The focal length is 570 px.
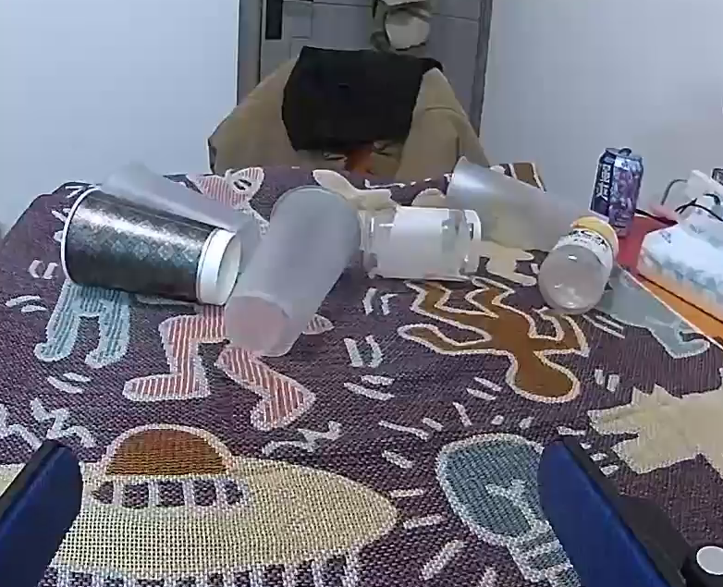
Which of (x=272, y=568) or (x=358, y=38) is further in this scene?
(x=358, y=38)

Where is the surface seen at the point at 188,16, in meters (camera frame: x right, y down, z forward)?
(-0.540, -0.891, 1.608)

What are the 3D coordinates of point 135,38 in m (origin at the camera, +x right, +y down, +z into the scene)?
(-0.708, -0.820, 1.586)

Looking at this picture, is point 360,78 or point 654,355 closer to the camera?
point 654,355

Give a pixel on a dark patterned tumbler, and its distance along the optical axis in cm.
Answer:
(146, 251), 42.4 cm

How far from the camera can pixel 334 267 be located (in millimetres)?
469

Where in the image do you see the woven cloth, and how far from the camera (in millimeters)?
[354,413], 357 millimeters

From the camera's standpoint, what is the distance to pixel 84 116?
64.82 inches

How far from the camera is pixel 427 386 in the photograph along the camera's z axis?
15.30 inches

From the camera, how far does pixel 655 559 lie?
72mm

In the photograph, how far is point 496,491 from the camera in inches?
11.99

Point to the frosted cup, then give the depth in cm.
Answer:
(294, 270), 42.4 cm

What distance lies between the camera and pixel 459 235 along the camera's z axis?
19.83 inches

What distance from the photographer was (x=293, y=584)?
0.778 ft

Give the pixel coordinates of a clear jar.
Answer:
(419, 242)

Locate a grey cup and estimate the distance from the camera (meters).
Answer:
[511, 205], 0.619 meters

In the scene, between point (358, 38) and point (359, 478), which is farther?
point (358, 38)

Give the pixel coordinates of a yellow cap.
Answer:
(594, 226)

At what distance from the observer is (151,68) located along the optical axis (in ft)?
5.420

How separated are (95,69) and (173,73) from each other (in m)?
0.260

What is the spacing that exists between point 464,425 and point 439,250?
198 mm

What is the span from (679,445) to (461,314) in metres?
0.215

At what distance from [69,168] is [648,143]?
5.763 feet
